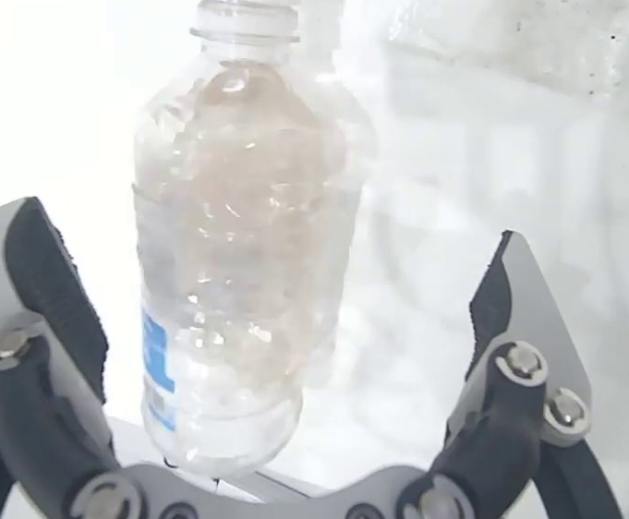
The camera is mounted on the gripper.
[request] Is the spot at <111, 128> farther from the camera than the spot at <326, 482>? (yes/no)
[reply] no
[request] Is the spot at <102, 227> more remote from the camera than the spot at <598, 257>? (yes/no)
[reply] yes
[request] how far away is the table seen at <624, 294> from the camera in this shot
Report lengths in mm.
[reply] 167
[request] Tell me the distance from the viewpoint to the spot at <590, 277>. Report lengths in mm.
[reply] 166
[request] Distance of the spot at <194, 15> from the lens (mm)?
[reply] 150
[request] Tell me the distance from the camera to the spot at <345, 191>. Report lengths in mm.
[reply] 170
